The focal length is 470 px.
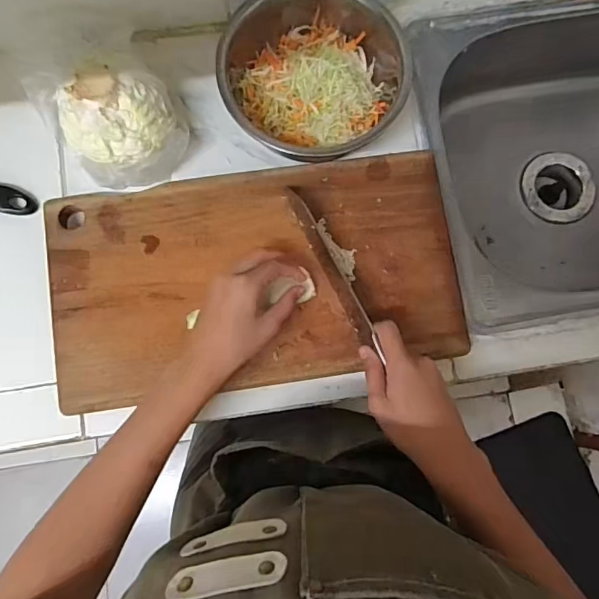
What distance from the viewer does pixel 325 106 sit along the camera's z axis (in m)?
0.509

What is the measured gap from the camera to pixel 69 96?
451 mm

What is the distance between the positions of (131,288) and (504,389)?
1215 mm

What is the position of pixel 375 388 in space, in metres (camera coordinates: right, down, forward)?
(0.068, 0.080, 0.422)

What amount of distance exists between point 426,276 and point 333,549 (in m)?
0.286

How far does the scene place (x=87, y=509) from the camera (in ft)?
1.205

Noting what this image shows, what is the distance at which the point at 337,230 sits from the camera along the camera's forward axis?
0.502m

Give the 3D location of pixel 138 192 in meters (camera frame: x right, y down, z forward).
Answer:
(-0.169, -0.113, 0.497)

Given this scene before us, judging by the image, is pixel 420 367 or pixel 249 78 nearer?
pixel 420 367

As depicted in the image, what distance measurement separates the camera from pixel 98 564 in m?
0.368

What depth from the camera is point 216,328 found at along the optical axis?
0.419 metres

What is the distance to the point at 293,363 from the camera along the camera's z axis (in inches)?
18.80

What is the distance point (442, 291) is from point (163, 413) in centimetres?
29.9

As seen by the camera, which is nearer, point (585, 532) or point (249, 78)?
point (249, 78)

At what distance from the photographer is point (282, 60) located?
1.751ft

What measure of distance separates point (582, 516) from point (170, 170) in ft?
4.964

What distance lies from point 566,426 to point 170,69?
1434 mm

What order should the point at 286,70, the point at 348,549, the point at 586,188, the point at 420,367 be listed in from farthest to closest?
1. the point at 586,188
2. the point at 286,70
3. the point at 420,367
4. the point at 348,549

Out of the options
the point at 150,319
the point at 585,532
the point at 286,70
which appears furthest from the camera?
the point at 585,532

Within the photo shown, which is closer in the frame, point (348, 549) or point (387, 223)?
point (348, 549)

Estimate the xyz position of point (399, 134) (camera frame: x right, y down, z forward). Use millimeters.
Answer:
(118, -194, 553)

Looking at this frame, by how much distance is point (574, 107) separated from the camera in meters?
0.833

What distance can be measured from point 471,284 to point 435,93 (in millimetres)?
235
